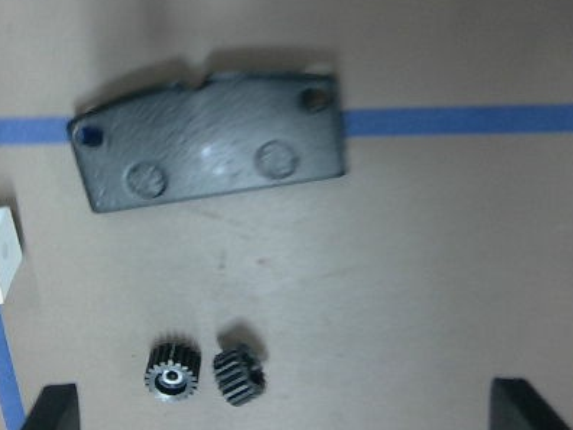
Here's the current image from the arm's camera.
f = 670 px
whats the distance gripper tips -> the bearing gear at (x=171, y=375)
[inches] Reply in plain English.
Straight-line range from the fingertips to the bearing gear at (x=171, y=375): 4.7 inches.
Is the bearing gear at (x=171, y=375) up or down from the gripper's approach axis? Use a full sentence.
In the gripper's own frame, the vertical direction toward the bearing gear at (x=171, y=375) is down.
